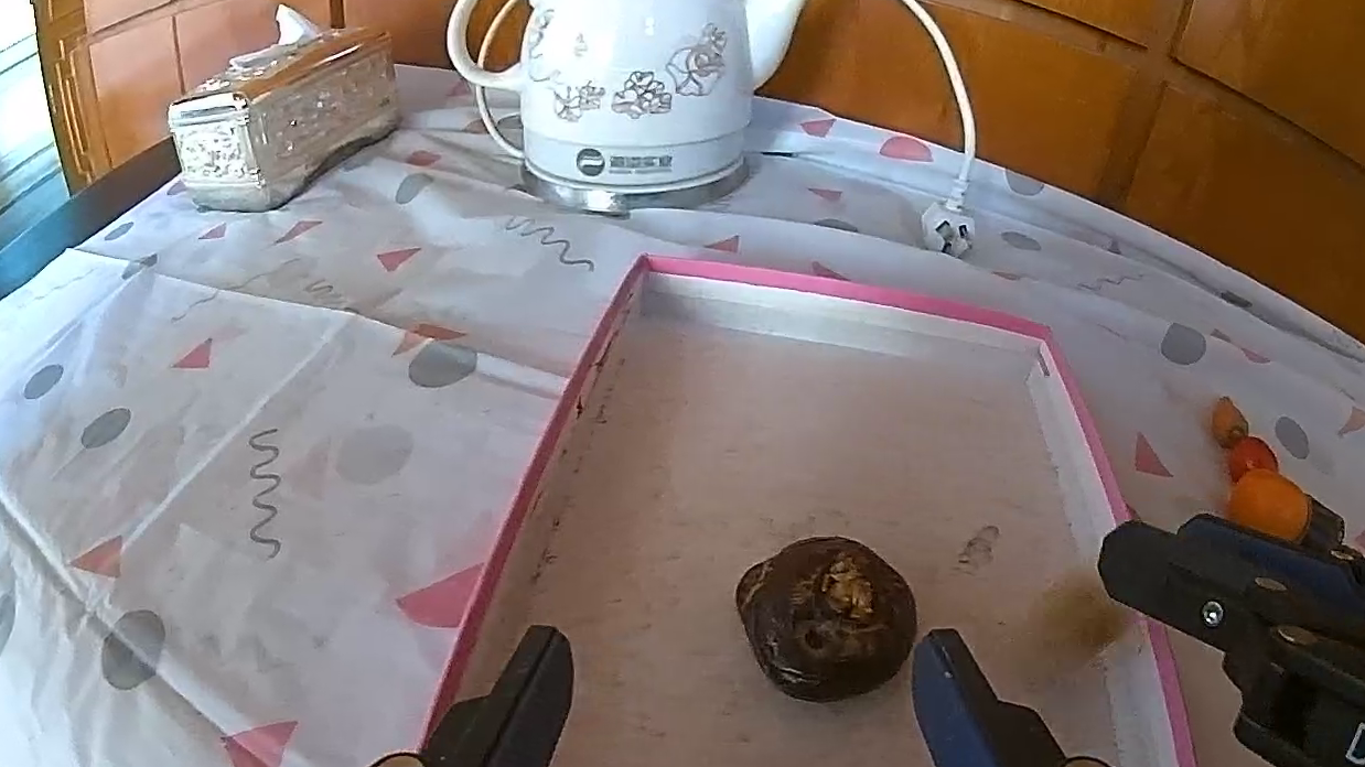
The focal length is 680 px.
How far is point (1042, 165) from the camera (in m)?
0.452
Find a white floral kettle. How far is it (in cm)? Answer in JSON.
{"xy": [636, 55], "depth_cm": 32.0}
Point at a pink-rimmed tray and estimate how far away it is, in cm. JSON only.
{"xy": [548, 463], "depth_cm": 20.2}
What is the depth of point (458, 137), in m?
0.452
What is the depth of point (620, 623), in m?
0.187
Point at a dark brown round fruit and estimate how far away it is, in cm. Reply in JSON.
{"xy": [826, 617], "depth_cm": 16.8}
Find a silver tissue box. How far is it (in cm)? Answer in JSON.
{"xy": [283, 121], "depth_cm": 35.5}
